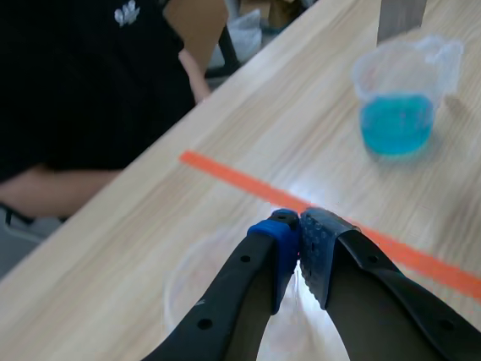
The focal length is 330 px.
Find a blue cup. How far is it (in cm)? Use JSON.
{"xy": [397, 115], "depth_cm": 31.9}
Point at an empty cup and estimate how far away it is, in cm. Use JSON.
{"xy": [189, 278], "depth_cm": 24.9}
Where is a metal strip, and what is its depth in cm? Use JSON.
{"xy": [399, 16], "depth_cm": 26.6}
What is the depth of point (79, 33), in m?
0.551
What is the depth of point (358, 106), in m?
0.437
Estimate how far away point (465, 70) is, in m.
0.431
